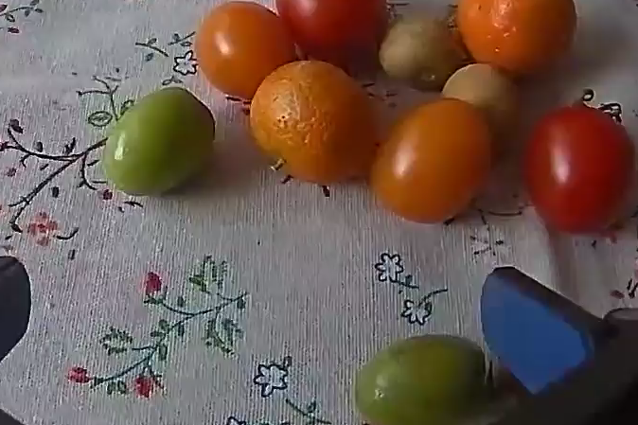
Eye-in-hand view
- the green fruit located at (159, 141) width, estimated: 0.034 m
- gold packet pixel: not in frame
